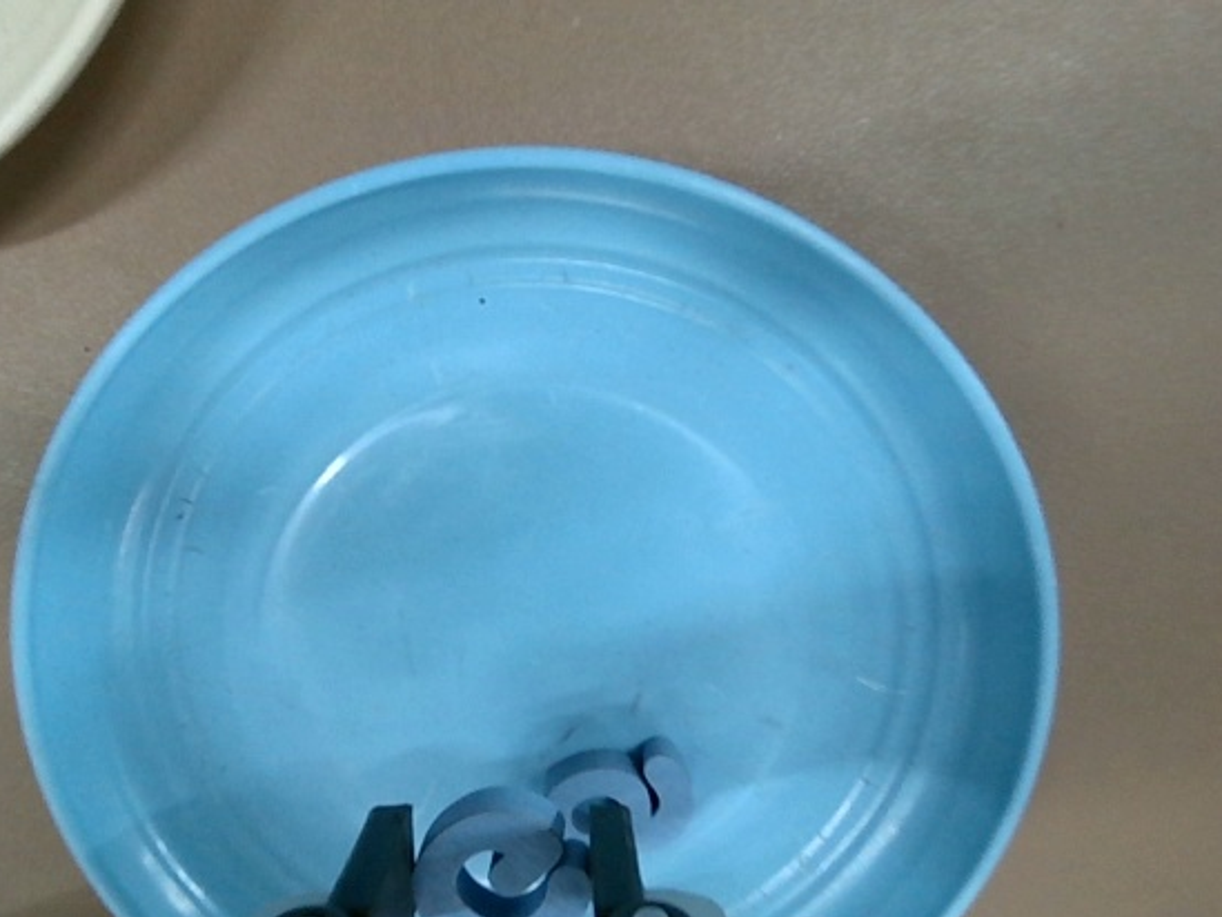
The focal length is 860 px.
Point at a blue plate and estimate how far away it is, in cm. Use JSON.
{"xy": [501, 461], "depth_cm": 17.5}
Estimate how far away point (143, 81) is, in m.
0.161
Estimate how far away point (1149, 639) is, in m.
0.189
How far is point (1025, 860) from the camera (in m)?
0.204
